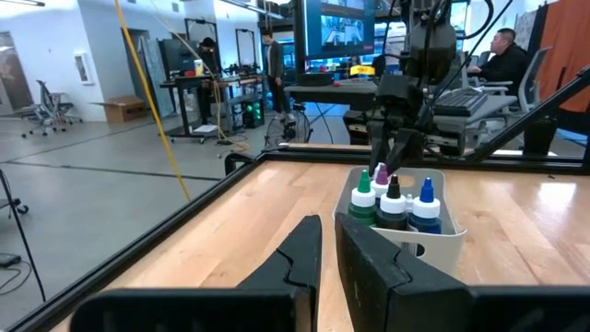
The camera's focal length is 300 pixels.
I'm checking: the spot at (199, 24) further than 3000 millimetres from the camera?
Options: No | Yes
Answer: Yes
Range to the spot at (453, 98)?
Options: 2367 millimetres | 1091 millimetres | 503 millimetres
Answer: 1091 millimetres
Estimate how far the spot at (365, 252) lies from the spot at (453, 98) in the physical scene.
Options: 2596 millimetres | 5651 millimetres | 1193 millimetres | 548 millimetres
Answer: 1193 millimetres
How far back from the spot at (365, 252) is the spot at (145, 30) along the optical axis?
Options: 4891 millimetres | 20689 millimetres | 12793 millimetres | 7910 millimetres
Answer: 4891 millimetres
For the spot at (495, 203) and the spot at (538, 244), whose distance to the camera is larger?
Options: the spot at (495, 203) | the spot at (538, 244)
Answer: the spot at (495, 203)
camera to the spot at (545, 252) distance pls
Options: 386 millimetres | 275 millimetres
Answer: 386 millimetres
